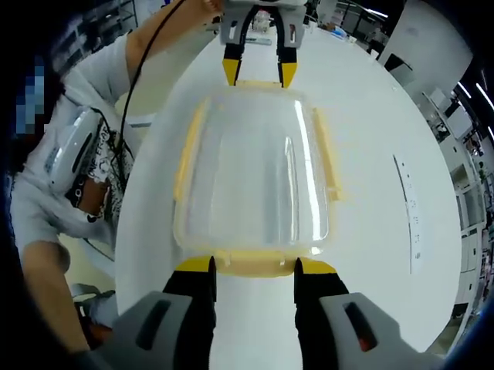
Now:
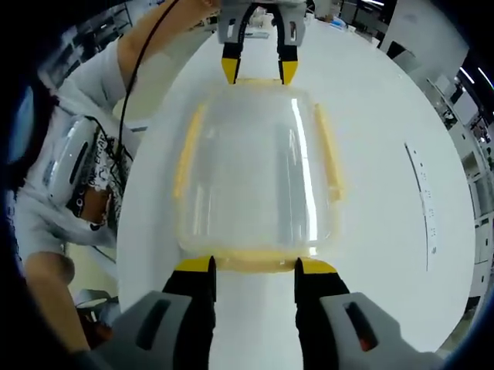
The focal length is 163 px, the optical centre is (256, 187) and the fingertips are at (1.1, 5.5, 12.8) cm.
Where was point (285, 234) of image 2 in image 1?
[285, 234]
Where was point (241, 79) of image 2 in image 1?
[242, 81]
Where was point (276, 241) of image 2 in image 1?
[276, 241]
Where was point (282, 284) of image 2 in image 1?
[281, 285]
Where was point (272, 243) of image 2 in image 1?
[271, 242]
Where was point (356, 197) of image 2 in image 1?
[350, 200]
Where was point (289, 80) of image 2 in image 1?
[288, 83]
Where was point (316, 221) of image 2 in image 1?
[314, 221]
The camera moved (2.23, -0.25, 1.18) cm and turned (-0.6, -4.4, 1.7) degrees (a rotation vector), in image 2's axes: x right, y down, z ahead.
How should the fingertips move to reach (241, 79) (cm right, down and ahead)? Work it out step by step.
Match in image 1: (242, 81)
Lens distortion: too large to triangulate
Depth ≈ 18.4 cm
Right of the camera ≈ -1.9 cm
Down from the camera ≈ -14.6 cm
From the fingertips = (right, down, depth) − fingertips = (-1.9, -14.6, 18.4) − (1.1, 5.5, 12.8) = (-3.0, -20.1, 5.6) cm
If I closed now, would that point be between the fingertips? no
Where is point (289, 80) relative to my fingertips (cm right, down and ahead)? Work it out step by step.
Match in image 1: (288, 83)
Lens distortion: too large to triangulate
Depth ≈ 17.6 cm
Right of the camera ≈ 4.3 cm
Down from the camera ≈ -14.1 cm
From the fingertips = (right, down, depth) − fingertips = (4.3, -14.1, 17.6) − (1.1, 5.5, 12.8) = (3.2, -19.6, 4.8) cm
If I closed now, would that point be between the fingertips? no
